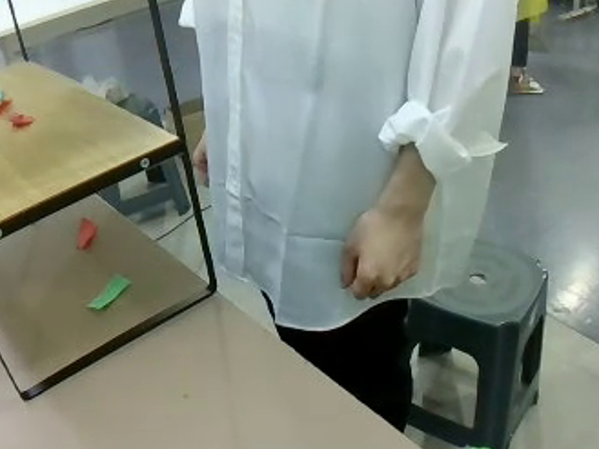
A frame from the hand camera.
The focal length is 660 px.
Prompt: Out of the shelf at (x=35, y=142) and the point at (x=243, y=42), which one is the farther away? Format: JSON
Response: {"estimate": "point at (x=243, y=42)"}

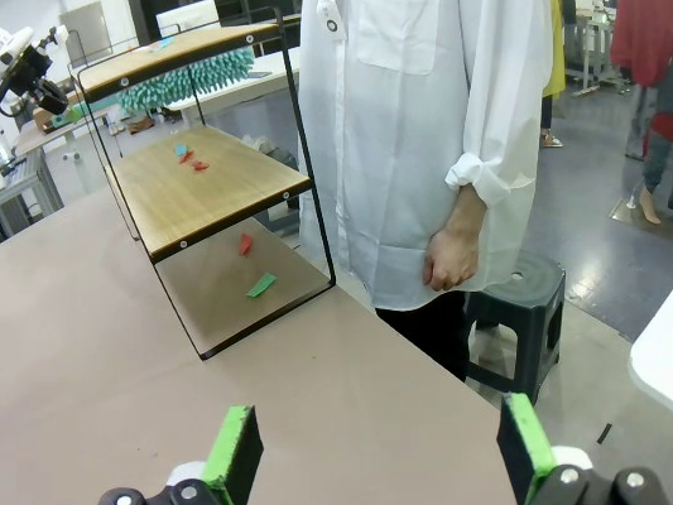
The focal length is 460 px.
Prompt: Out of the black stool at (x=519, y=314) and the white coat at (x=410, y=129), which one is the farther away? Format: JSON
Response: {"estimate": "black stool"}

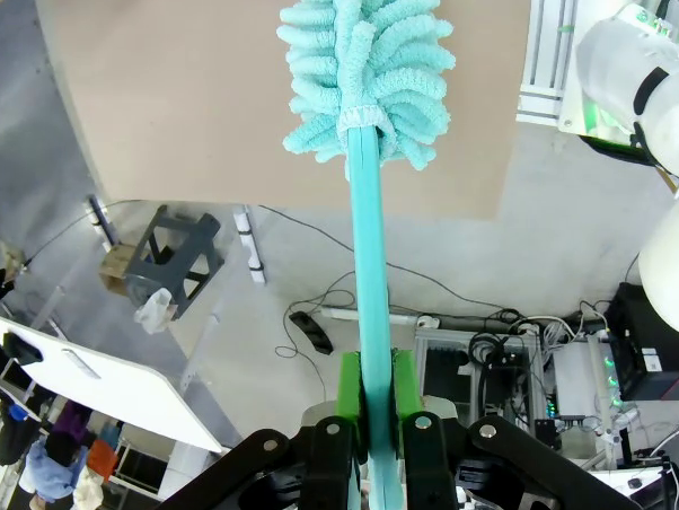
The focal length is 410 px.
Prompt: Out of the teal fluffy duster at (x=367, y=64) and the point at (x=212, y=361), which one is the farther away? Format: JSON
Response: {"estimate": "point at (x=212, y=361)"}

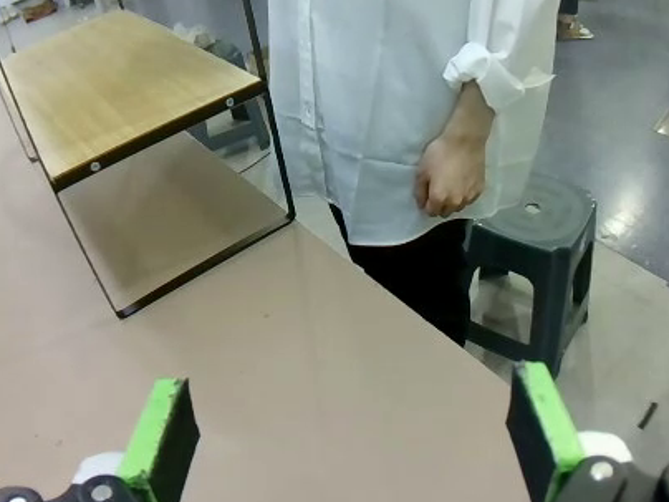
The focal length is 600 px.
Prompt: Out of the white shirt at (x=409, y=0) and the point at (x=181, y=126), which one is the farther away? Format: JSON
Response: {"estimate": "white shirt at (x=409, y=0)"}

